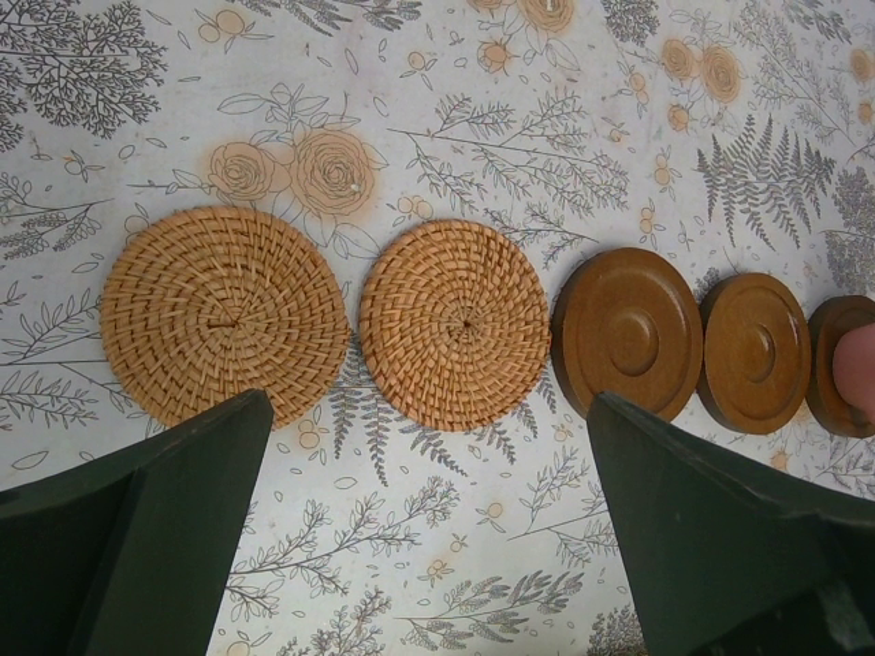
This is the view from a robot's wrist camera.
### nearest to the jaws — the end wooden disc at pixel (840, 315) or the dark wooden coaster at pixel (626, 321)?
The dark wooden coaster

